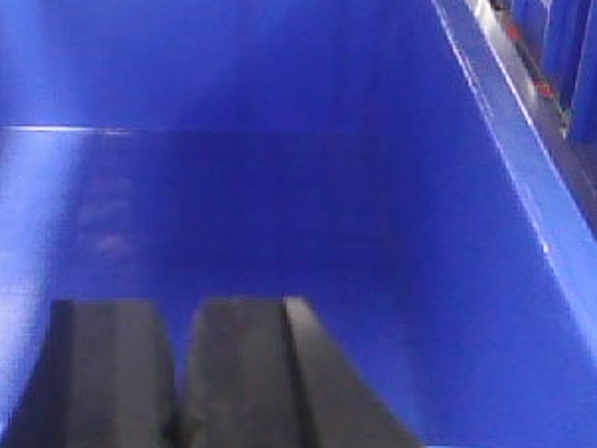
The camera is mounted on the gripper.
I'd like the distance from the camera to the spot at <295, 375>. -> 9.9 cm
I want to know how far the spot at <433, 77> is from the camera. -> 49.4 cm
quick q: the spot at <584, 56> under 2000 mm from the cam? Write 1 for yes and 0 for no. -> 1
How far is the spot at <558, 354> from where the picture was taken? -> 31.6 cm
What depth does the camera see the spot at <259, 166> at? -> 66.3 cm
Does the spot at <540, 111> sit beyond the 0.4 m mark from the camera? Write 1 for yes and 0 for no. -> 1
